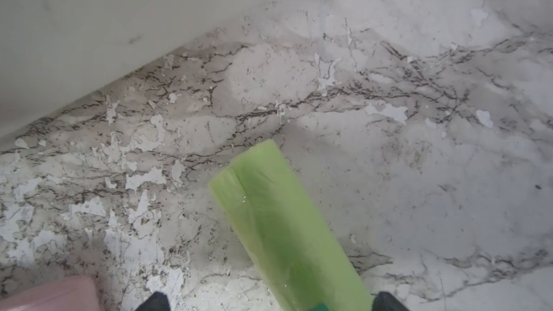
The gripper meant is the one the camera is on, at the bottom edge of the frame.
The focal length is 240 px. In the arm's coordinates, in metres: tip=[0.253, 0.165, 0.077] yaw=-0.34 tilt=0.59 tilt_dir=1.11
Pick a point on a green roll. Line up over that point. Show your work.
Green roll: at (294, 250)
Going straight down, the gripper lands at: (260, 281)
Error right in the picture ≈ 0.017 m
Error up in the picture ≈ 0.017 m
Picture right, in the arm's axes = (cos(yaw), sin(yaw)) = (cos(-0.34), sin(-0.34)) = (0.943, -0.333)
Picture up, in the arm's axes = (-sin(yaw), cos(yaw)) = (0.333, 0.943)
Move = error right × picture right + error up × picture up = 0.017 × (0.943, -0.333) + 0.017 × (0.333, 0.943) = (0.022, 0.010) m
Target = tip + move = (0.253, 0.165) + (0.022, 0.010) = (0.275, 0.175) m
Length of the move = √(0.022² + 0.010²) = 0.024 m
Lined up to begin with (within 0.02 m)? 0.024 ≥ 0.02, so no
